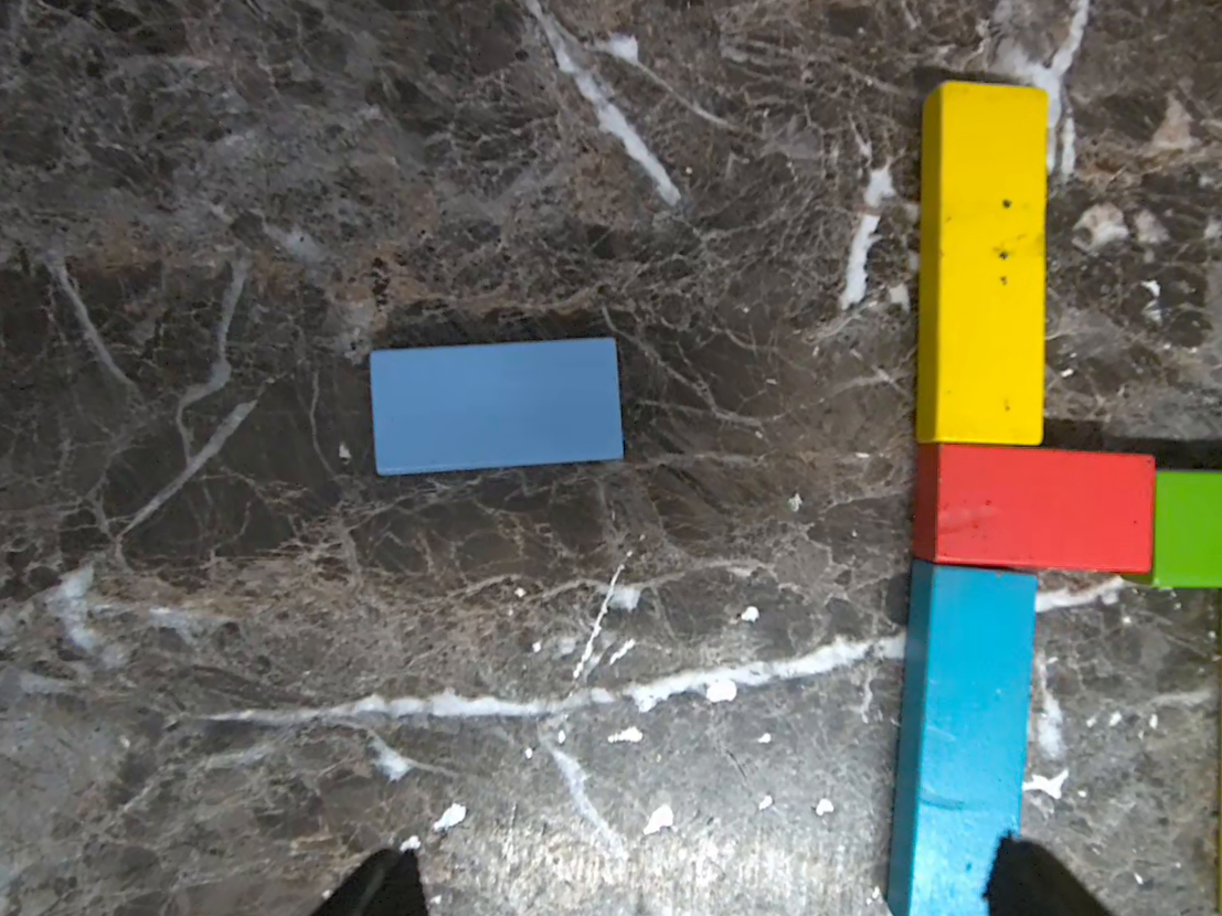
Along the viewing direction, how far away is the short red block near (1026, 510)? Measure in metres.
The short red block near (1026, 510) sits about 0.194 m away.
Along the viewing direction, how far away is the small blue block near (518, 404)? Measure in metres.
The small blue block near (518, 404) sits about 0.185 m away.
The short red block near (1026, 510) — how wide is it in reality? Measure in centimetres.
Close to 3.0 cm.
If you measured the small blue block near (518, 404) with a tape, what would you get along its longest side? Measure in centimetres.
6.0 cm or so.
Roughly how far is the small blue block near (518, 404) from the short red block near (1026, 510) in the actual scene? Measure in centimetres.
approx 13.3 cm
